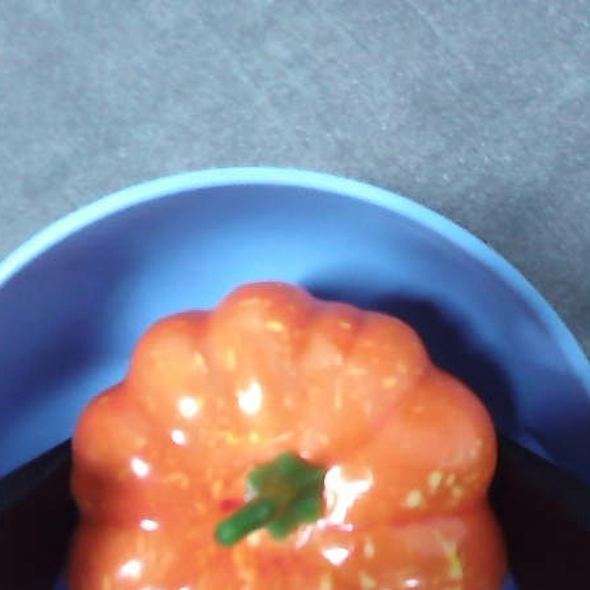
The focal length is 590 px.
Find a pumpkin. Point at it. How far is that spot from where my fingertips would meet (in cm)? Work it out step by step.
Where the fingertips would meet: pixel (289, 451), depth ≈ 12.3 cm
Pumpkin: pixel (287, 490), depth ≈ 9.0 cm
Forward = object depth - fingertip depth = 9.0 - 12.3 = -3.3 cm
Right of the fingertips ≈ -0.1 cm
Down from the fingertips ≈ -0.2 cm
Distance = √(forward² + right² + down²) = √((-3.3)² + (-0.1)² + (-0.2)²) = 3.3 cm
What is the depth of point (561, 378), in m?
0.11
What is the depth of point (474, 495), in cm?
9.6
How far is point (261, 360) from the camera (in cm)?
9.8
